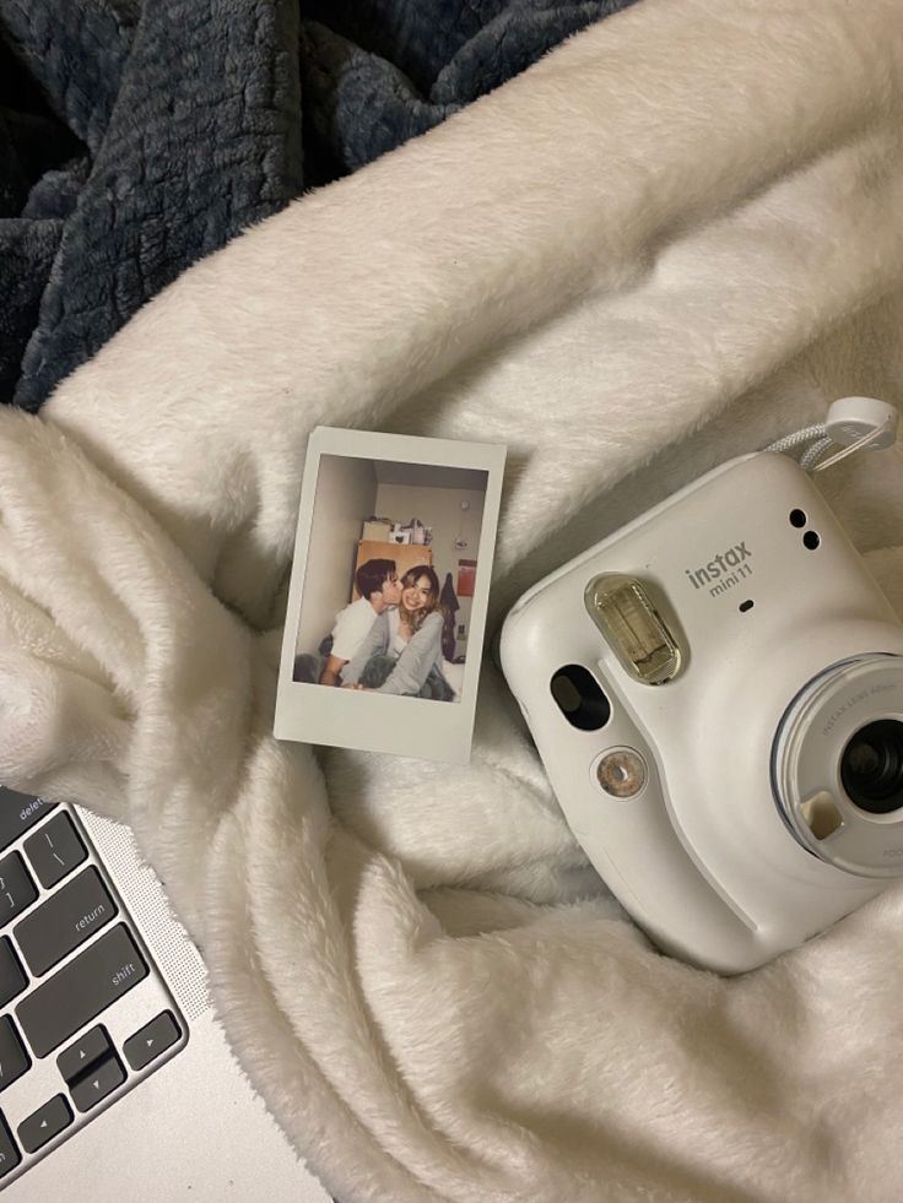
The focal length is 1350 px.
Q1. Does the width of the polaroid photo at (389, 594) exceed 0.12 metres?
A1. No.

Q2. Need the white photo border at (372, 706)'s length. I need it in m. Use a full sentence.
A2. At full length, the white photo border at (372, 706) measures close to 0.084 metres.

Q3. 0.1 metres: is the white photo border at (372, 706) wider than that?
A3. No.

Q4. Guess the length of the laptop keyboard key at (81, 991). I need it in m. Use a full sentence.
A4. The longest measurement of the laptop keyboard key at (81, 991) is around 0.040 metres.

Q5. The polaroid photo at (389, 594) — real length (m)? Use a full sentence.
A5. A ruler laid along the polaroid photo at (389, 594) would read about 0.085 metres.

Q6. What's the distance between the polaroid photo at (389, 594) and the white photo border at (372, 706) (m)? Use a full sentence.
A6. The vector from the polaroid photo at (389, 594) to the white photo border at (372, 706) has a length of 0.031 metres.

